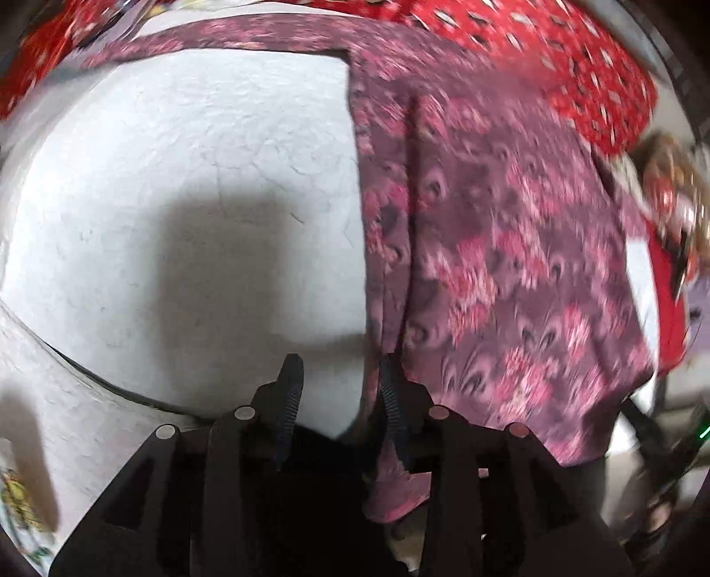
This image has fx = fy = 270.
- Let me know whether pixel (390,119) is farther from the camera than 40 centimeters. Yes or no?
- No
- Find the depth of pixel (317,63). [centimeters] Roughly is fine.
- 20 centimeters.
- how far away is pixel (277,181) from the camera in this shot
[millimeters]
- Approximately 149 millimeters.
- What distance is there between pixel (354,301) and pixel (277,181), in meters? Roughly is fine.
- Around 0.08 meters, point to point.
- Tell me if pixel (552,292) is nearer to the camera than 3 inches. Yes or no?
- No
